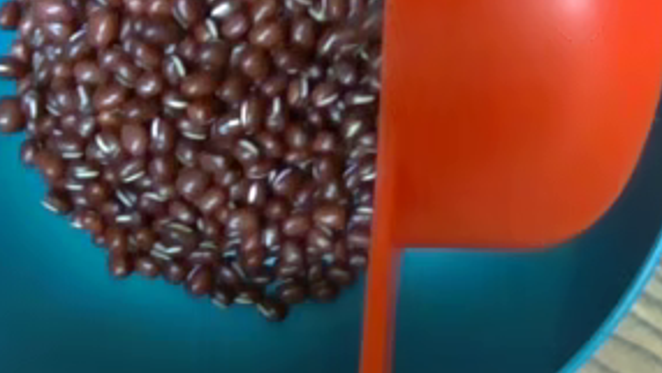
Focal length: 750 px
[request] i need the depth for the point at 79,207
[reply] About 18.3 centimeters.
[request] Checking: how far is the point at 21,26 from my camera right now?
[reply] About 18.1 centimeters.
[request] Work out whether the point at 52,364 or the point at 440,205 is the more distant one.
[reply] The point at 52,364.
